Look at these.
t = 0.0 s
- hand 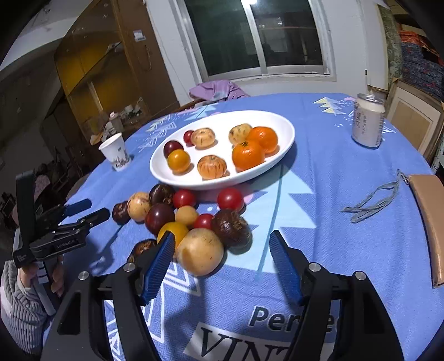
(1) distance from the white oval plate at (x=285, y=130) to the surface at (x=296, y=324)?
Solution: 27 centimeters
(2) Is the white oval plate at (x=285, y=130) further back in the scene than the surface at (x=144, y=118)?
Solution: no
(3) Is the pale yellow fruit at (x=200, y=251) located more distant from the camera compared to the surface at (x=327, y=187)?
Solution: no
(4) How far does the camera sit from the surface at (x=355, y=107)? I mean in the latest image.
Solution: 20 centimeters
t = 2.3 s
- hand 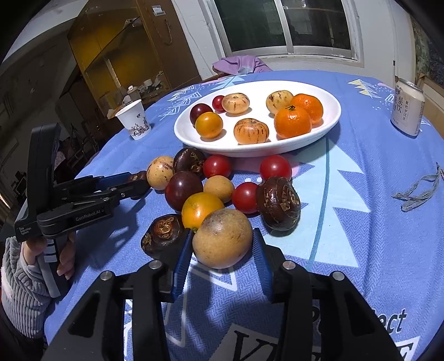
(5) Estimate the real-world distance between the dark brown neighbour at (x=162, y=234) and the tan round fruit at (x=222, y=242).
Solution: 6 centimeters
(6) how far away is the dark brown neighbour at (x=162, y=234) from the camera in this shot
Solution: 13 centimeters
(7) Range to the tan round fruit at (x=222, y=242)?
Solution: 10 centimeters
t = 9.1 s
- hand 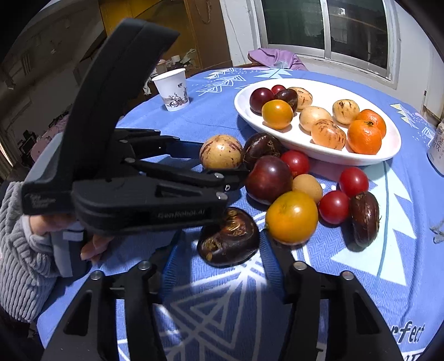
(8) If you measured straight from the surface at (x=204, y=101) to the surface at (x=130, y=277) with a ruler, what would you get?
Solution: 35 centimeters
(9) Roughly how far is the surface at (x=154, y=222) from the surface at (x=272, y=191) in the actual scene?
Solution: 8 centimeters
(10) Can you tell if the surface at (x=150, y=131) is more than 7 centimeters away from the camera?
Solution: yes
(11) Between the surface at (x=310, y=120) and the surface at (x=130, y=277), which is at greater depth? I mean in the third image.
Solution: the surface at (x=310, y=120)
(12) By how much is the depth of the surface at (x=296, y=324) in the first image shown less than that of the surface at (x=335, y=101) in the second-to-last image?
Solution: 9 centimeters
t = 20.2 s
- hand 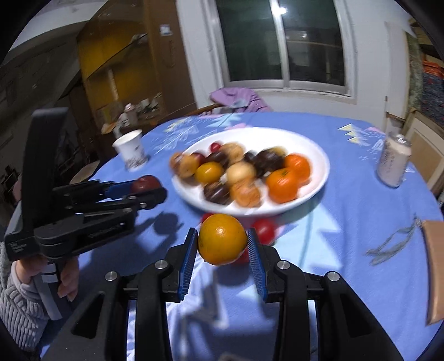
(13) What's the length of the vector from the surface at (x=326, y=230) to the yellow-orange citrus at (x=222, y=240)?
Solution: 15 centimeters
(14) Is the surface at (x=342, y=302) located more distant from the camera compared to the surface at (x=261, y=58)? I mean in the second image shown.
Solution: no
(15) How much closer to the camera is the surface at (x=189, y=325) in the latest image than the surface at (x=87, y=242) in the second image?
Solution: 6 centimeters
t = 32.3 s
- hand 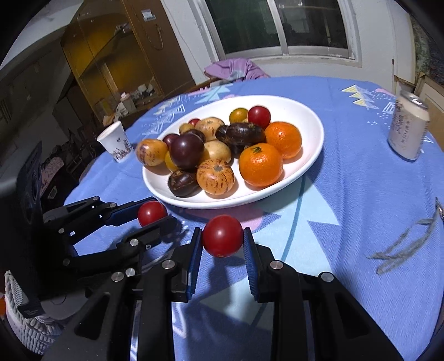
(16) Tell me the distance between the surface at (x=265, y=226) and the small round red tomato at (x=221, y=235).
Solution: 6 centimeters
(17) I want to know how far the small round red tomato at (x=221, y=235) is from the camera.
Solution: 11 centimeters
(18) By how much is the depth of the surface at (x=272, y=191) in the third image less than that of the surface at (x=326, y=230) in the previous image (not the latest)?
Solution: 6 centimeters
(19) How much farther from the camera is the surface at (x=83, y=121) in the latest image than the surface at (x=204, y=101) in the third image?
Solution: 105 centimeters
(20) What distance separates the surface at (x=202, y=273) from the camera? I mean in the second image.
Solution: 12 centimeters
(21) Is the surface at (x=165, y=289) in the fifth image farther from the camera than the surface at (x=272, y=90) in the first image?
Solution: no
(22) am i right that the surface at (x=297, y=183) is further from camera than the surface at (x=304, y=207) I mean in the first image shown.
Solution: yes
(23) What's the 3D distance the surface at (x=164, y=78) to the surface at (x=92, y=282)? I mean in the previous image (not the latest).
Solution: 128 centimeters
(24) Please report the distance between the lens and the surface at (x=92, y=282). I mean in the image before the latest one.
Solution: 16 centimeters
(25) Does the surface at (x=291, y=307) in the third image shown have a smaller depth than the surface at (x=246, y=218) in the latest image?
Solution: yes
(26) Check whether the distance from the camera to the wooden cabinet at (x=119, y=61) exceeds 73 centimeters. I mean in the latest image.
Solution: yes
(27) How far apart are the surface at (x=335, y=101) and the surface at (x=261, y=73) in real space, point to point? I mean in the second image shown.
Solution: 38 centimeters
